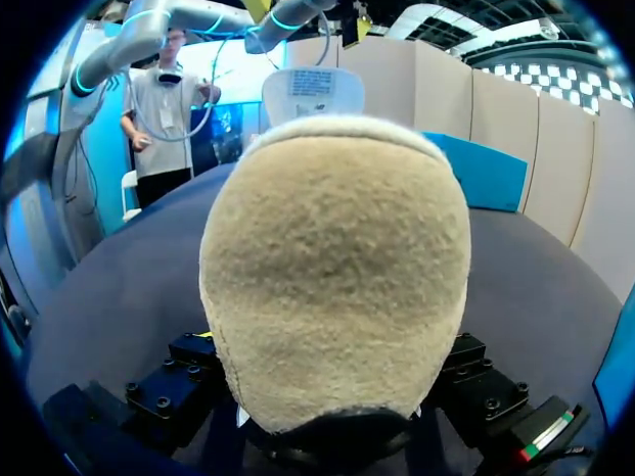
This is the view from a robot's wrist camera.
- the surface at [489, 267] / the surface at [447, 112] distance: 201 cm
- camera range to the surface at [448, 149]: 32 cm
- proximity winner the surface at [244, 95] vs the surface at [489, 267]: The surface at [489, 267]
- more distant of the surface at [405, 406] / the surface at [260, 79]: The surface at [260, 79]
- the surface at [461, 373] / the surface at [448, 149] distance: 39 cm
